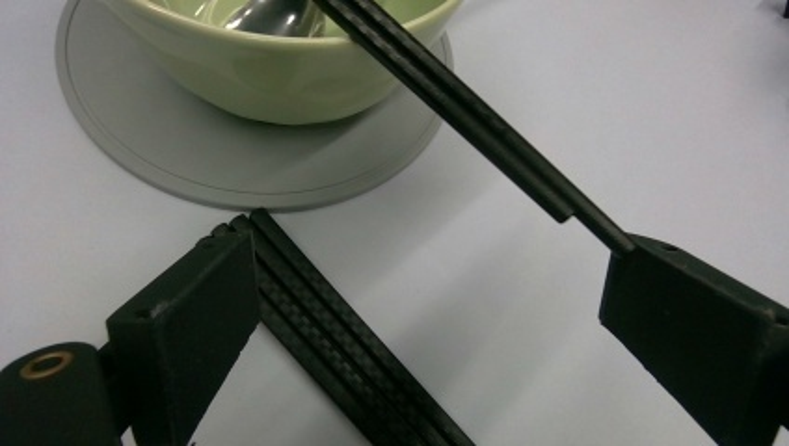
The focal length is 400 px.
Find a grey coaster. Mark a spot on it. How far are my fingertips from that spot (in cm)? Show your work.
Where the fingertips would meet: at (431, 246), depth ~ 11.2 cm
Grey coaster: at (222, 160), depth ~ 14.7 cm
Forward = object depth - fingertip depth = 14.7 - 11.2 = 3.5 cm
Right of the fingertips ~ -7.3 cm
Down from the fingertips ~ -2.9 cm
Distance = sqrt(forward**2 + right**2 + down**2) = sqrt(3.5**2 + (-7.3)**2 + (-2.9)**2) = 8.6 cm
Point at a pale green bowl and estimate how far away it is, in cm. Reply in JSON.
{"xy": [291, 80], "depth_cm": 10.8}
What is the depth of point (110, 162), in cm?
14.4
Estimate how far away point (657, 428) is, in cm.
14.3
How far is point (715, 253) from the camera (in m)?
0.18
